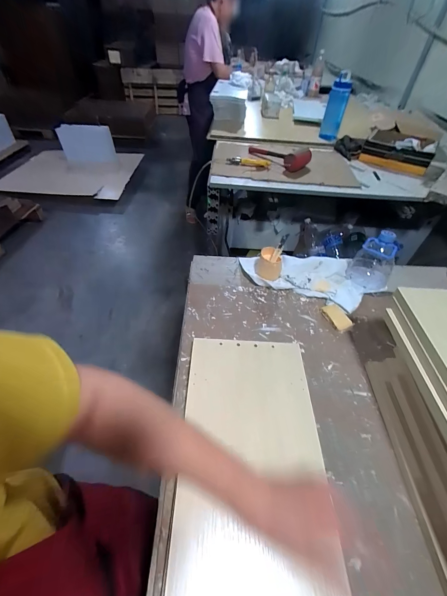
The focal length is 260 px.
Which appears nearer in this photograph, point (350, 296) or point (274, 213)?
point (350, 296)

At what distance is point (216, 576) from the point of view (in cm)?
29.5

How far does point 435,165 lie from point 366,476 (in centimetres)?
149.1

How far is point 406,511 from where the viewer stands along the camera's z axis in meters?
0.356

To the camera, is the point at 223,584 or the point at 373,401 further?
the point at 373,401

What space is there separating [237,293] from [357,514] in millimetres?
429

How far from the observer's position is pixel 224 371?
17.57 inches

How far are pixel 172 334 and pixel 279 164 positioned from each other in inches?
40.79

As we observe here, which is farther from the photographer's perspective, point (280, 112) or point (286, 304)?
point (280, 112)

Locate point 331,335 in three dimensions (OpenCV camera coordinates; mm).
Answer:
(226, 79, 549)

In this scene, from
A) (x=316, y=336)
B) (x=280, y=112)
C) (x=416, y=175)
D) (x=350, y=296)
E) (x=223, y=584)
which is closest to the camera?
(x=223, y=584)

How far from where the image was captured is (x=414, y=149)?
1.200 m

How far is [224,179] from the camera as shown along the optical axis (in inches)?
45.54

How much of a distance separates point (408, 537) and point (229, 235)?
5.149 ft

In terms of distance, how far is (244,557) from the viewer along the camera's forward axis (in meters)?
0.303

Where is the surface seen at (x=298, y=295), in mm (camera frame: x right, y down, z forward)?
(180, -6, 628)

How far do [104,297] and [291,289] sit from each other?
191.6 cm

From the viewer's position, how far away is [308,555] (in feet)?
0.963

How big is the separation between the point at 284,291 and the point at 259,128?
1.704m

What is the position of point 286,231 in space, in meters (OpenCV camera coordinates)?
(0.391, -0.412, 1.620)

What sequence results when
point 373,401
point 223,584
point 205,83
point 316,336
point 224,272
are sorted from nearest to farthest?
point 223,584
point 373,401
point 316,336
point 224,272
point 205,83

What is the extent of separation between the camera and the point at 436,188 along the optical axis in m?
1.099

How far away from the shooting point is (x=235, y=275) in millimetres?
667
